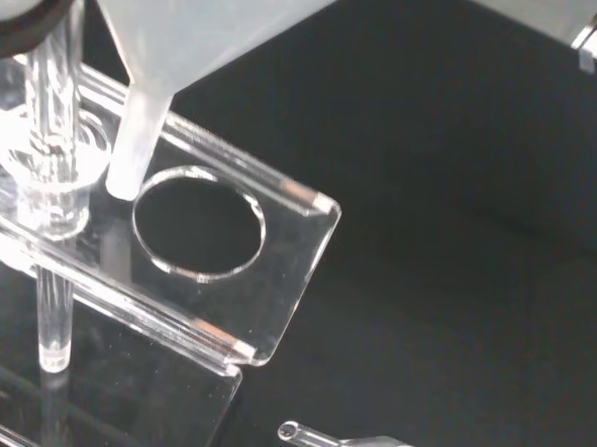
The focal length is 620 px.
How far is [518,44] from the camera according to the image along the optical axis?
716mm

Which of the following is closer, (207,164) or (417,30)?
(207,164)

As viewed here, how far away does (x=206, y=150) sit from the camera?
0.756ft

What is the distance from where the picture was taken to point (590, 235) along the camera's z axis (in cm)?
56.2

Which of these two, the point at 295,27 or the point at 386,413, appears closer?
the point at 386,413

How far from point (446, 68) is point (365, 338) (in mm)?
345

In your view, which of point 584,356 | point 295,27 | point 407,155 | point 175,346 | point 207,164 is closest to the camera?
point 207,164

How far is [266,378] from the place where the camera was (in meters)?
0.39

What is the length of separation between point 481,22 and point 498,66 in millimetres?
75

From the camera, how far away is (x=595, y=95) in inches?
27.74

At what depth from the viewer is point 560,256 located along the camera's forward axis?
0.53 m

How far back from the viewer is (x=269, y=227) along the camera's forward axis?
23.3cm

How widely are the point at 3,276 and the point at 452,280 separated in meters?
0.32

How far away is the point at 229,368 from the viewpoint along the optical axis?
38.1 centimetres

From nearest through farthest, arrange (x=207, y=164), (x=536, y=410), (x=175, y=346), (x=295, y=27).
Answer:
(x=207, y=164), (x=175, y=346), (x=536, y=410), (x=295, y=27)

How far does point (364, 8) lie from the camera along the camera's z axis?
2.173 feet

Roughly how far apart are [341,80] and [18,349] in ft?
1.21

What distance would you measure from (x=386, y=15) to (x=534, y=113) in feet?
0.61

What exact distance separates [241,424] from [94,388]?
87 mm

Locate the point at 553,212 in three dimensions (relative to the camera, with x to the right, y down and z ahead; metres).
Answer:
(0.231, -0.010, 0.565)

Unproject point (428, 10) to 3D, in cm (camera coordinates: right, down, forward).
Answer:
(14.6, -23.9, 69.9)

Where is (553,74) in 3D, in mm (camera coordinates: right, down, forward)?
(286, -168, 703)

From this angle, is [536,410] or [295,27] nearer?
[536,410]
